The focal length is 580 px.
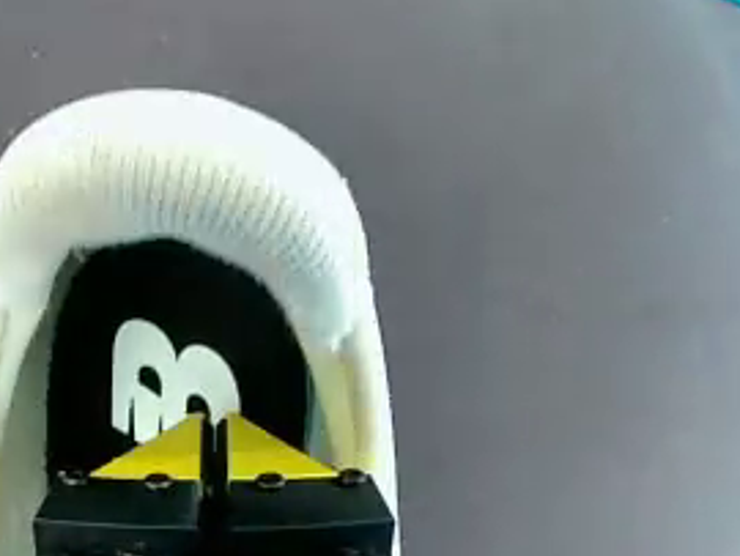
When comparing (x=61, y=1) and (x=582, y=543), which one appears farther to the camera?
(x=582, y=543)

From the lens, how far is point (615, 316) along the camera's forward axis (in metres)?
0.22

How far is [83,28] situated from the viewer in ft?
0.51

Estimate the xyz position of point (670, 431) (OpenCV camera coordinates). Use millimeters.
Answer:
(140, 71, 232)

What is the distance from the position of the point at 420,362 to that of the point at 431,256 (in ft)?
0.12

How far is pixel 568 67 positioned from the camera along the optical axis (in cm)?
22.4

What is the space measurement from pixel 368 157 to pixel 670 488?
20.5 cm

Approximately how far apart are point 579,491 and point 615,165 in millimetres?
131

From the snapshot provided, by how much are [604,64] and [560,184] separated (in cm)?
6.8

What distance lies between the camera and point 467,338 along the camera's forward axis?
0.639 feet

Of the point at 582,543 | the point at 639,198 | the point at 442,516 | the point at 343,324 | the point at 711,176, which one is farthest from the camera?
the point at 711,176

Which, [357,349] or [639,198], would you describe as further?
[639,198]

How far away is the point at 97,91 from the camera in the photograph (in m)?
0.16

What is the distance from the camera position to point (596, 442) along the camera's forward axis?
0.21 metres

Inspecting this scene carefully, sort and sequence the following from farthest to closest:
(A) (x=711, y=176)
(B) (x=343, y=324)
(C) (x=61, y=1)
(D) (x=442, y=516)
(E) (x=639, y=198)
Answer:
(A) (x=711, y=176) > (E) (x=639, y=198) > (D) (x=442, y=516) > (C) (x=61, y=1) > (B) (x=343, y=324)

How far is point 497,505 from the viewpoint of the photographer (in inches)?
7.72

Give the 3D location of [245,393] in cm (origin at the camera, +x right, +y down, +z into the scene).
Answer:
(-2.6, 2.5, 12.1)

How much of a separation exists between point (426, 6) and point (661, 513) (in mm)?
241

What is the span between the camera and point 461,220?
7.76 inches

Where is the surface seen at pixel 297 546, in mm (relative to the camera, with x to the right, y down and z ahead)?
(-9, 40, 80)

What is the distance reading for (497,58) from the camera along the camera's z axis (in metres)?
0.21

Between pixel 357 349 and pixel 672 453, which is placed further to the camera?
pixel 672 453

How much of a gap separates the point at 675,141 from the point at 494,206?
0.12 m
